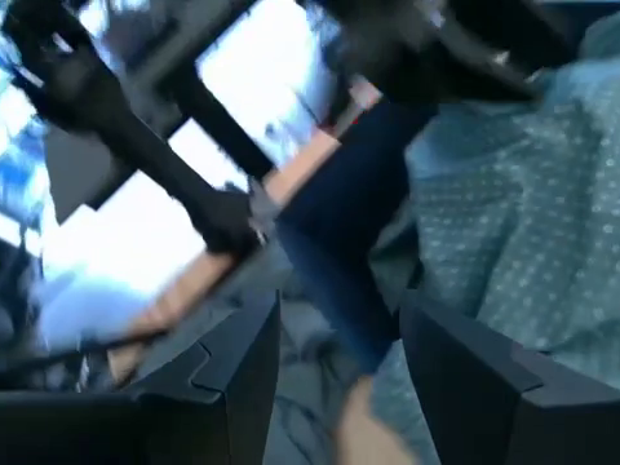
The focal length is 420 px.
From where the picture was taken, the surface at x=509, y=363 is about 0.067 m away.
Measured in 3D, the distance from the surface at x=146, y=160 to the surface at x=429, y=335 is 0.487 m.
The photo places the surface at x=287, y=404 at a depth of 0.489 m.
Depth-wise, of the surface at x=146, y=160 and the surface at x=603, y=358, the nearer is the surface at x=603, y=358.
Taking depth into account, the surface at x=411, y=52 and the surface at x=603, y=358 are 0.180 m apart.
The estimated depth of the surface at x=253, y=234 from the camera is 0.662 m.
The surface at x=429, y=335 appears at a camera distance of 0.086 m.
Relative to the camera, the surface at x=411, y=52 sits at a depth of 0.211 m.
